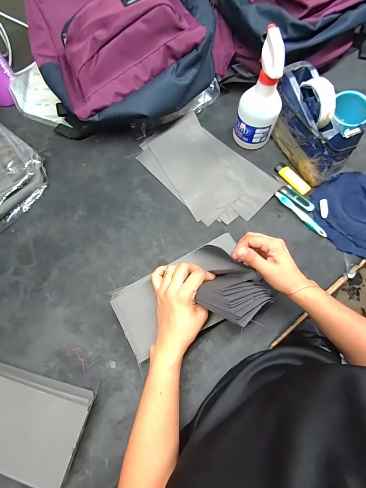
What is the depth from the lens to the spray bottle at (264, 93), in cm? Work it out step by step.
Edge pixels: (279, 29), (236, 143)
Real span parallel to the image plane ~ 22.5 cm
Span in pixels = sqrt((279 - 236)**2 + (143 - 29)**2) = 122 px
Focal length ~ 250 px
Distance = focal length * real span / span in pixels = 250 * 22.5 / 122 = 46.1 cm
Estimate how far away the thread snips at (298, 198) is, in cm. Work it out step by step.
Edge pixels: (281, 187), (313, 210)
Real span parallel to the image plane ~ 7.9 cm
Span in pixels = sqrt((313 - 281)**2 + (210 - 187)**2) = 39 px
Distance = focal length * real span / span in pixels = 250 * 7.9 / 39 = 50.6 cm
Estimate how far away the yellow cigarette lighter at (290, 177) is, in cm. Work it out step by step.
Edge pixels: (277, 165), (307, 192)
Real span parallel to the image plane ~ 8.2 cm
Span in pixels = sqrt((307 - 277)**2 + (192 - 165)**2) = 40 px
Distance = focal length * real span / span in pixels = 250 * 8.2 / 40 = 51.2 cm
